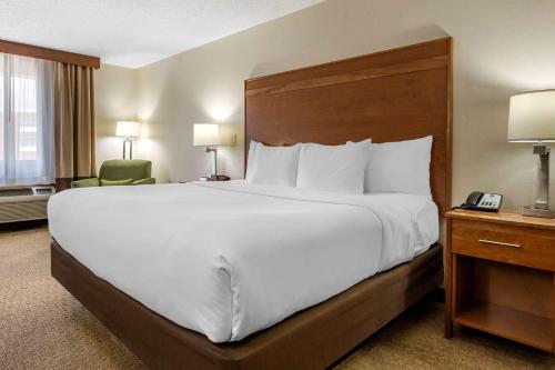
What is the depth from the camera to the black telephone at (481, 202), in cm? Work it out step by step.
Edges: (453, 207), (498, 210)
True size across the line of sight ≈ 25.6 cm
Apparent size = √((498 - 453)² + (210 - 207)²) = 45 px
Focal length ≈ 360 px
Depth = focal length · true size / apparent size = 360 · 25.6 / 45 = 204.8 cm
